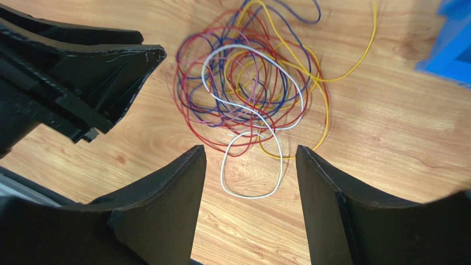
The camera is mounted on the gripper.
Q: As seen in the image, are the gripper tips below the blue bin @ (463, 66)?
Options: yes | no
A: yes
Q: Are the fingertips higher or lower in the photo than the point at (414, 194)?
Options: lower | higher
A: higher
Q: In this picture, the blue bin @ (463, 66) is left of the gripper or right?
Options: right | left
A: right
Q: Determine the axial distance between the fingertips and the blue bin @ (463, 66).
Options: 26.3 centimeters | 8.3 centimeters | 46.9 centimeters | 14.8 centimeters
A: 8.3 centimeters
